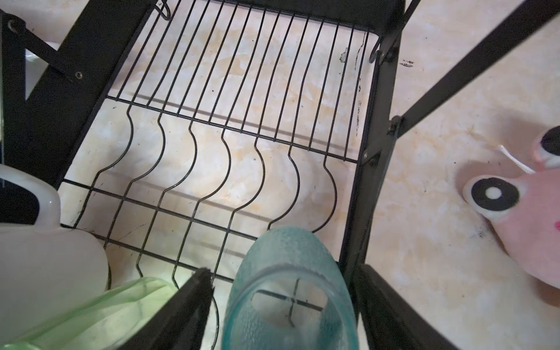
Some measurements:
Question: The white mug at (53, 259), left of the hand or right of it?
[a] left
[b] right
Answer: [a] left

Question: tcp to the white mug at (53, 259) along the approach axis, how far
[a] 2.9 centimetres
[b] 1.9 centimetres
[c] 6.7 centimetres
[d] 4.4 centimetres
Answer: [a] 2.9 centimetres

